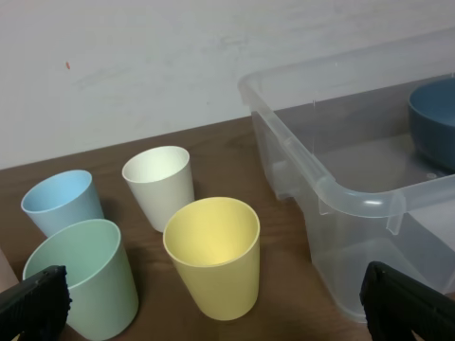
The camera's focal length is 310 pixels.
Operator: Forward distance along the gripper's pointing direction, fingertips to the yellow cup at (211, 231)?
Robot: around 0.158 meters
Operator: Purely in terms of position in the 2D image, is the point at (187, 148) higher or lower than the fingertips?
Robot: higher
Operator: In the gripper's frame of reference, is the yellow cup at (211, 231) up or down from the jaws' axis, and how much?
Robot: down 0.102 meters
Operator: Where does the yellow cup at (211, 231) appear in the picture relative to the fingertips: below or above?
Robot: above
